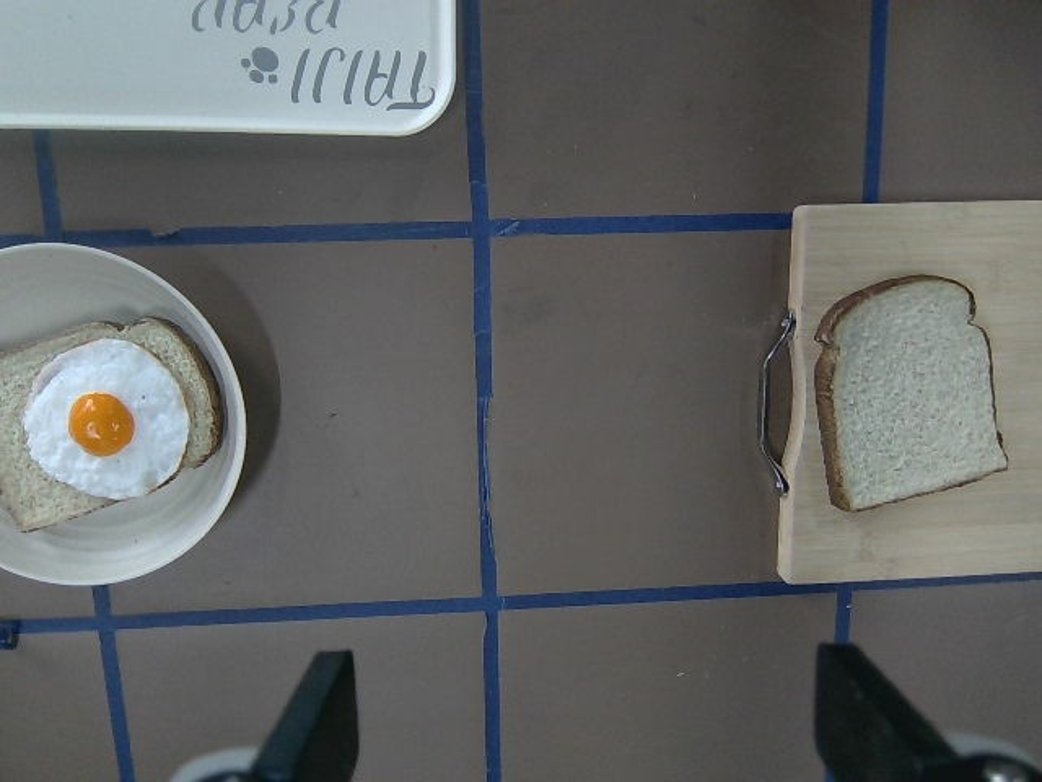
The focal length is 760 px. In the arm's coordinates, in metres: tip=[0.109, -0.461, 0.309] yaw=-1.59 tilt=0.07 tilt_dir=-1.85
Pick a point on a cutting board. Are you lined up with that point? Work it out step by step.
Cutting board: at (976, 544)
Where the gripper would land: (513, 421)
Error right in the image ≈ 0.298 m
Error up in the image ≈ -0.091 m
Image right, in the arm's axes = (cos(yaw), sin(yaw)) = (cos(-1.59), sin(-1.59)) = (-0.019, -1.000)
Image up, in the arm's axes = (-sin(yaw), cos(yaw)) = (1.000, -0.019)
Move = error right × image right + error up × image up = 0.298 × (-0.019, -1.000) + (-0.091) × (1.000, -0.019) = (-0.097, -0.296) m
Target = tip + move = (0.109, -0.461) + (-0.097, -0.296) = (0.012, -0.757) m
Length of the move = √((-0.097)² + (-0.296)²) = 0.311 m
Lined up (within 0.02 m)? 0.311 ≥ 0.02, so no
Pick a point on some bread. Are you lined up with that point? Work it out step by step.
Bread: at (909, 391)
Where the gripper would land: (513, 421)
Error right in the image ≈ 0.239 m
Error up in the image ≈ 0.014 m
Image right, in the arm's axes = (cos(yaw), sin(yaw)) = (cos(-1.59), sin(-1.59)) = (-0.019, -1.000)
Image up, in the arm's axes = (-sin(yaw), cos(yaw)) = (1.000, -0.019)
Move = error right × image right + error up × image up = 0.239 × (-0.019, -1.000) + 0.014 × (1.000, -0.019) = (0.009, -0.239) m
Target = tip + move = (0.109, -0.461) + (0.009, -0.239) = (0.118, -0.700) m
Length of the move = √(0.009² + (-0.239)²) = 0.239 m
Lined up (within 0.02 m)? 0.239 ≥ 0.02, so no
